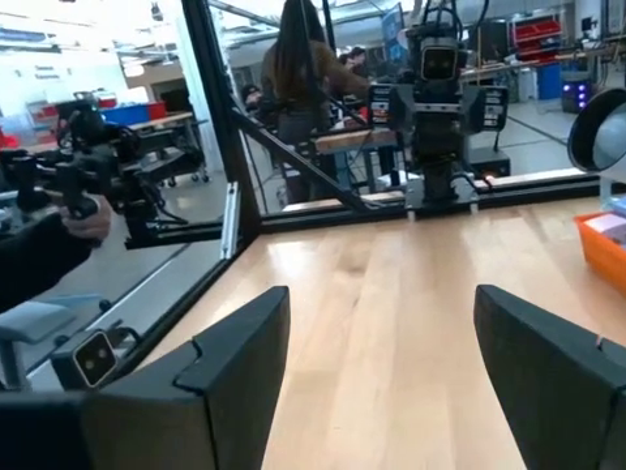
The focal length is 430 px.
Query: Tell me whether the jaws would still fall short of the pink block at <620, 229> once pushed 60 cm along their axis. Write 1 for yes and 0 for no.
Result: 0
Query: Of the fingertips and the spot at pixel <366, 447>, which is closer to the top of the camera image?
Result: The fingertips
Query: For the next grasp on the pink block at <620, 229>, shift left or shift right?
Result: Right
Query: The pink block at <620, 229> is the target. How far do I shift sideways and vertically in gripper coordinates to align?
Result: Right: 27.0 cm and down: 9.3 cm
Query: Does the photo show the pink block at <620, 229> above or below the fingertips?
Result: Above
